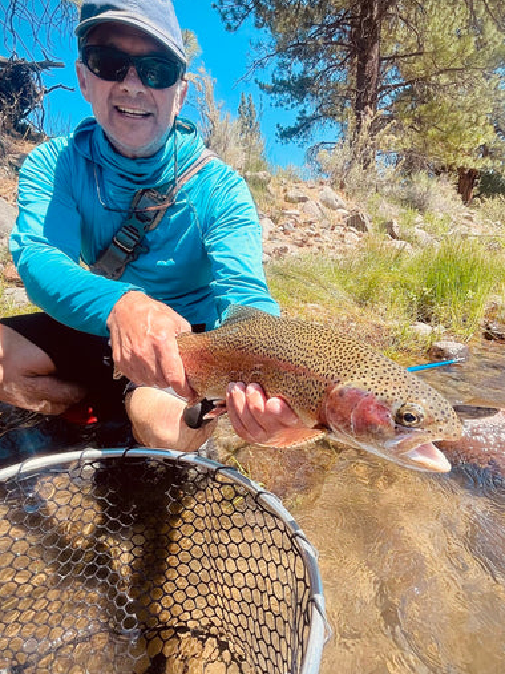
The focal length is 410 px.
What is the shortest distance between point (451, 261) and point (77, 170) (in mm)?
5420

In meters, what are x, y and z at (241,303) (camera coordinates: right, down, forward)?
(-0.06, -0.17, 2.19)

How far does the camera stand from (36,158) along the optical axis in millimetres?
2651

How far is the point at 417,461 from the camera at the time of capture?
1451 mm

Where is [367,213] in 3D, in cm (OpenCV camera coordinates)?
(283, -303, 1030)

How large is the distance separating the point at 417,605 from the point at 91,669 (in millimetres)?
1469

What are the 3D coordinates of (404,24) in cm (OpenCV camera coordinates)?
(488, -1002, 1367)

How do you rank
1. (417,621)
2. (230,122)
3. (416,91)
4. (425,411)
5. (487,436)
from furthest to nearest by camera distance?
(416,91), (230,122), (487,436), (417,621), (425,411)

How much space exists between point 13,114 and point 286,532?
12.4m

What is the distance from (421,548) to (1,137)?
11874 millimetres

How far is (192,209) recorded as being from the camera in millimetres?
2642

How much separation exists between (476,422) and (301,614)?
262 cm

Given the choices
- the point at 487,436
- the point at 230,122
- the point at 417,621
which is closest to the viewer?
the point at 417,621

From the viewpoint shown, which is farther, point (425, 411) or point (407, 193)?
point (407, 193)

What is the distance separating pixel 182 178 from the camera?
2643 millimetres

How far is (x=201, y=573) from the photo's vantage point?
6.82 feet

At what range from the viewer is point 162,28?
7.90ft

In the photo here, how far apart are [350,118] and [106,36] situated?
12.3m

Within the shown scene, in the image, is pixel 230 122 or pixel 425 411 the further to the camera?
pixel 230 122

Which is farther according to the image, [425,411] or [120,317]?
[120,317]

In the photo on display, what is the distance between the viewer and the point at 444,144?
14.4m

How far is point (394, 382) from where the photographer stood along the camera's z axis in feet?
4.97

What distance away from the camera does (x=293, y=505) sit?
8.01ft
